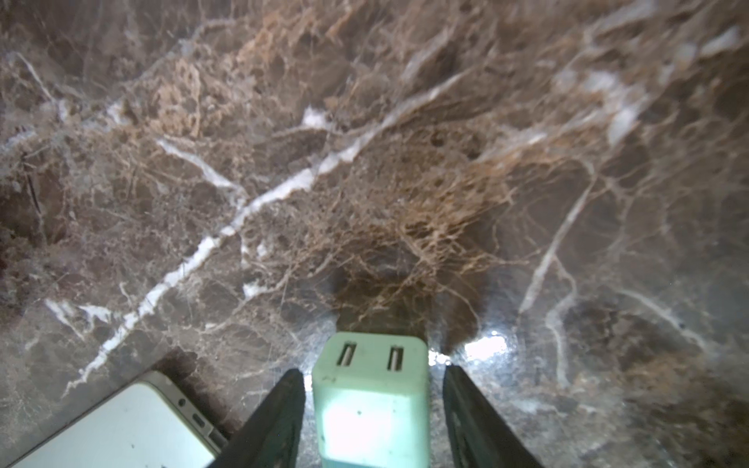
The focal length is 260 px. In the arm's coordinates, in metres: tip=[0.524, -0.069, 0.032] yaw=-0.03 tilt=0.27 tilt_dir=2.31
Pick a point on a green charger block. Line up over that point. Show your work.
Green charger block: pixel (371, 405)
Spot straight below the gripper: (374, 381)
Error right in the image ≈ 0.002 m
Error up in the image ≈ 0.003 m
Image right, in the arm's axes = (cos(yaw), sin(yaw)) = (cos(-0.03), sin(-0.03)) = (1.000, -0.030)
Image up, in the arm's axes = (-sin(yaw), cos(yaw)) = (0.030, 1.000)
Move = error right * image right + error up * image up = 0.002 * (1.000, -0.030) + 0.003 * (0.030, 1.000) = (0.002, 0.003) m
Target = tip + move = (0.524, -0.069) + (0.002, 0.003) = (0.526, -0.066) m
Distance to move = sqrt(0.002^2 + 0.003^2) = 0.004 m
Already lined up (within 0.02 m)? 0.004 < 0.02, so yes
